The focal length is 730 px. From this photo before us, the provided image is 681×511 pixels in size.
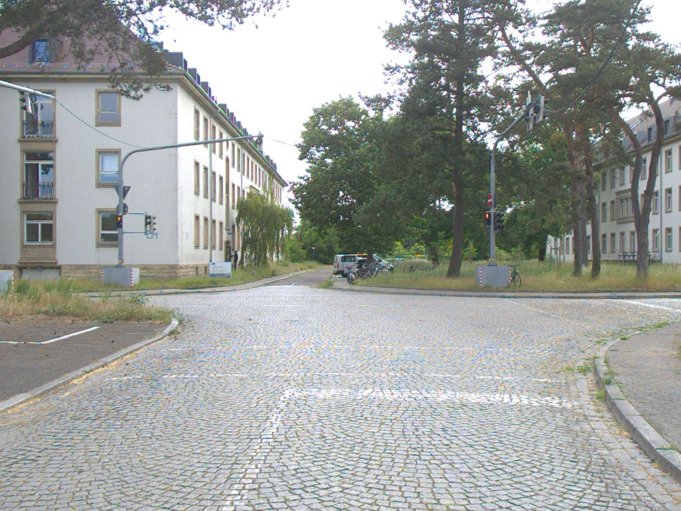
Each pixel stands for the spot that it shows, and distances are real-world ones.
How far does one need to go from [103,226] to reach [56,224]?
3.51 m

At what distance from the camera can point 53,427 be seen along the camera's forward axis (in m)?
6.89

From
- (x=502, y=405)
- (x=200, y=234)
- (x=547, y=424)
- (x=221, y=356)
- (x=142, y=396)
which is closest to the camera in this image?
(x=547, y=424)

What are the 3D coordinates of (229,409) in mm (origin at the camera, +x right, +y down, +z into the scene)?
(-1110, 1479, 7395)

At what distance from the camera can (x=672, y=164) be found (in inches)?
2602

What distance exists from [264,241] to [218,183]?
795 centimetres

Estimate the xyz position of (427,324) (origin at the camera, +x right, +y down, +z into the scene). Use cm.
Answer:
(201, 151, 1670)

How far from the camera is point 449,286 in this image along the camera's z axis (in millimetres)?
33922

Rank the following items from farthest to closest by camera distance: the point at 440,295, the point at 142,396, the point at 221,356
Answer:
1. the point at 440,295
2. the point at 221,356
3. the point at 142,396

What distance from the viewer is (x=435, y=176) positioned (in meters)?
39.2

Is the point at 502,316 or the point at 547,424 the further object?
the point at 502,316

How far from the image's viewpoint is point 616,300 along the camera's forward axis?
85.2 ft

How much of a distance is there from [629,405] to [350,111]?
1880 inches

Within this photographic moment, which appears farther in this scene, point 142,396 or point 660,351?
point 660,351

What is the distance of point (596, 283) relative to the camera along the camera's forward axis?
3212cm

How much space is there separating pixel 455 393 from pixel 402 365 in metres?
2.05

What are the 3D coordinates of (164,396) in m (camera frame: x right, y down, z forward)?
(-1.95, 1.50, 8.21)

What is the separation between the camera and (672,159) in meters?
66.1

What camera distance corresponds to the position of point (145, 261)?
1766 inches

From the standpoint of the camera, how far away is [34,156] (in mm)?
47232

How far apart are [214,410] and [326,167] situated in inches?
1786

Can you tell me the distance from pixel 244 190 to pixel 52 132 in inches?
914
